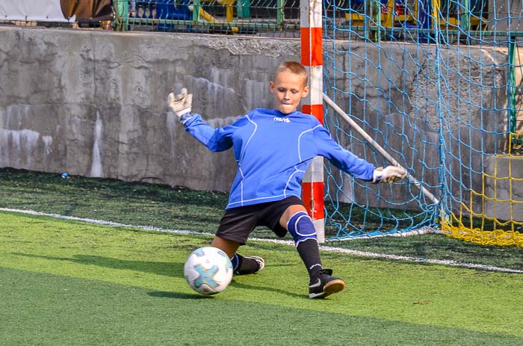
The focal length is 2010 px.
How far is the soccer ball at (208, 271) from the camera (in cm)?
1047.2
